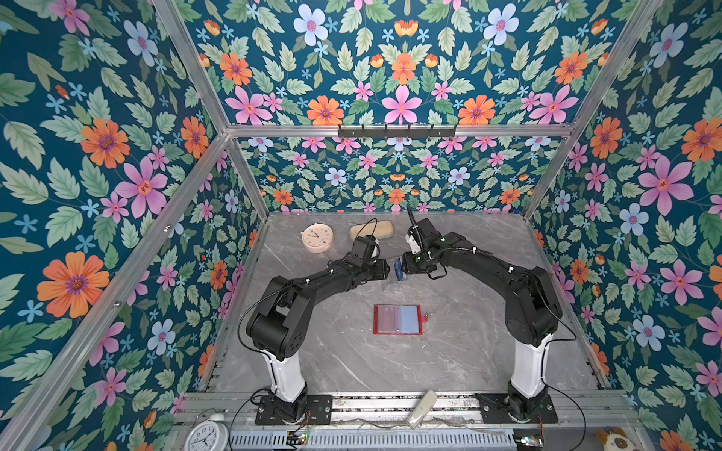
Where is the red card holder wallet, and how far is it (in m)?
(389, 320), 0.916 m
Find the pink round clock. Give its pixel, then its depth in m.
(317, 238), 1.114 m
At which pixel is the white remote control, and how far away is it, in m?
(423, 409), 0.721 m
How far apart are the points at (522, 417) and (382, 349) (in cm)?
40.6
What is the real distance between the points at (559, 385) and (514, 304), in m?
0.494
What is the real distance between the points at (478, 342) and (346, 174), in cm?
78.1
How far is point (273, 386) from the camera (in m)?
0.624
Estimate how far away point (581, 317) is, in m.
0.961
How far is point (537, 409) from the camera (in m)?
0.690
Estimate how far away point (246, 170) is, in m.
1.069
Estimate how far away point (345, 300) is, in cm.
97.6
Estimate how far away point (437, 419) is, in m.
0.743
